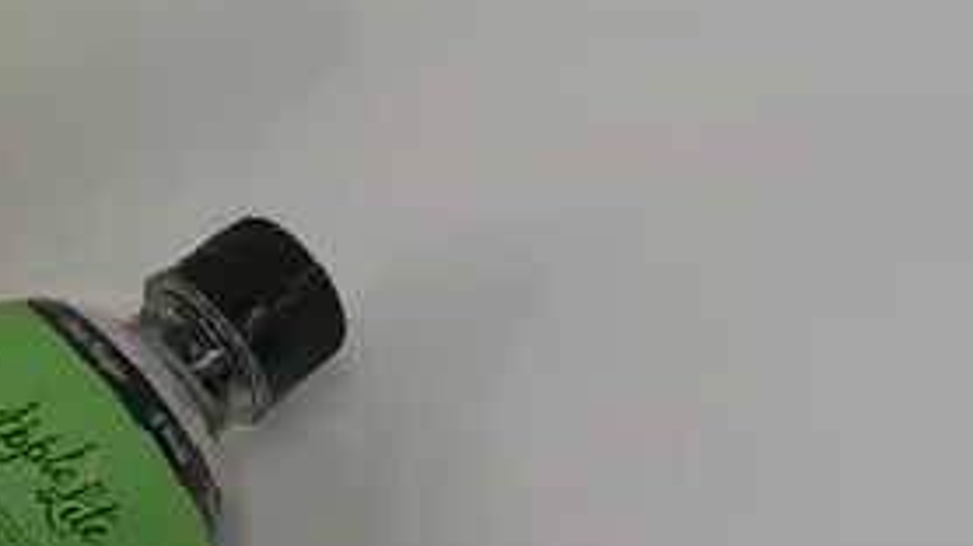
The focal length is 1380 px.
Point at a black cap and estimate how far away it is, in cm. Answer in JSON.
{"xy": [281, 302], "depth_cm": 23.8}
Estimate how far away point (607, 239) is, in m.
0.29
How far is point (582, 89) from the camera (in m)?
0.31
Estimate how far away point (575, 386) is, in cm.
26.9
